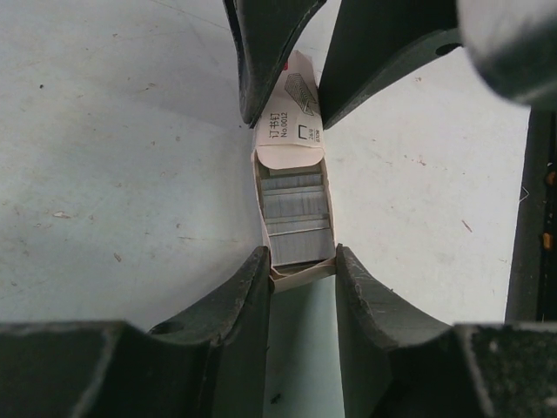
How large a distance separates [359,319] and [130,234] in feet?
0.355

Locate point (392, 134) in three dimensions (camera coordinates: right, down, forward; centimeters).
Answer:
(6.0, -3.9, 19.3)

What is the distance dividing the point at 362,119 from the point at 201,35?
98 mm

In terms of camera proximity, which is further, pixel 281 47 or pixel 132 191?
pixel 132 191

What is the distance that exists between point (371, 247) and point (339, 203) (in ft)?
0.082

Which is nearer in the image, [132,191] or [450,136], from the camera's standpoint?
[132,191]

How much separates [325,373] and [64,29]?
0.203 m

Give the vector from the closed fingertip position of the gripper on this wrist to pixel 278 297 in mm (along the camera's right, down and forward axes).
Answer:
(-10, 17, 1)

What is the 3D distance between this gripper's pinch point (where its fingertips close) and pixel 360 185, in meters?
0.050

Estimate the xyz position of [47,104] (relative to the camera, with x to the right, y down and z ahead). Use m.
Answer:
(-0.103, -0.047, 0.175)

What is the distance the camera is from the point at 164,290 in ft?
0.478

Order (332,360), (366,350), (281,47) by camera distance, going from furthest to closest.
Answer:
(332,360) > (281,47) > (366,350)

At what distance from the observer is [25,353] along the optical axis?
0.034m

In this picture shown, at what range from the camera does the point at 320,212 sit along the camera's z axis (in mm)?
153

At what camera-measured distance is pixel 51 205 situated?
6.09 inches

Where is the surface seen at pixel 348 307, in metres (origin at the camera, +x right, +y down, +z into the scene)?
(0.018, 0.025, 0.092)

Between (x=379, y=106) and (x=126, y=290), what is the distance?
15.1 centimetres

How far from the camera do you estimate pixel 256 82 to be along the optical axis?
13.3 centimetres

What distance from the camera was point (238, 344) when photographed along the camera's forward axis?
0.069 meters

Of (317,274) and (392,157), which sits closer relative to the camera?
(317,274)

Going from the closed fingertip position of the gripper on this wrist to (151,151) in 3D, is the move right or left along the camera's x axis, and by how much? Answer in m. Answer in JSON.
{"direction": "left", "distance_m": 0.066}

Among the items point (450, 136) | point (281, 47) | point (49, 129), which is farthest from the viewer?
point (450, 136)

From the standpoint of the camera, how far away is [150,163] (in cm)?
16.8

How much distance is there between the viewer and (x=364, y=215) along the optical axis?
0.170 meters

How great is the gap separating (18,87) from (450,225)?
20.8cm

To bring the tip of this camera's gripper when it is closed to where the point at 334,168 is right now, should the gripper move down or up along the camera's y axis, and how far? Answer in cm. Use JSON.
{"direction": "up", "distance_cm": 3.8}

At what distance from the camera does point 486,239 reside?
6.81 inches
